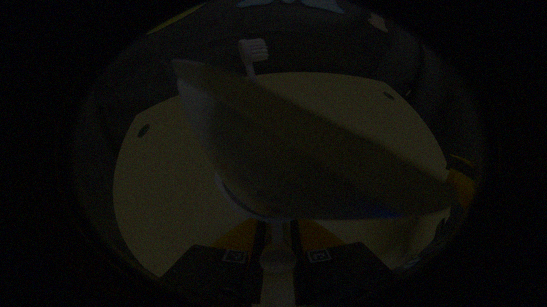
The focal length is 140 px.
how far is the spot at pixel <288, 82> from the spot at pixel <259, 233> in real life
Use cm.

40.1

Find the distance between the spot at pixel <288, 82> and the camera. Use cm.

34.0

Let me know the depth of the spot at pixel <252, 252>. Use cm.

7.2

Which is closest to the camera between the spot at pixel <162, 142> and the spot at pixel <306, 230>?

spot at pixel <306, 230>

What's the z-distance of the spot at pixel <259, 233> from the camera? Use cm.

10.1

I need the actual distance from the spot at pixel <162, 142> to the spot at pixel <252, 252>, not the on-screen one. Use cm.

33.7

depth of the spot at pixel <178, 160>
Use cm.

23.0

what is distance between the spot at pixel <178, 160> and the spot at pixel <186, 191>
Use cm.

7.9

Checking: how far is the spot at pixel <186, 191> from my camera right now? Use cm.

20.0

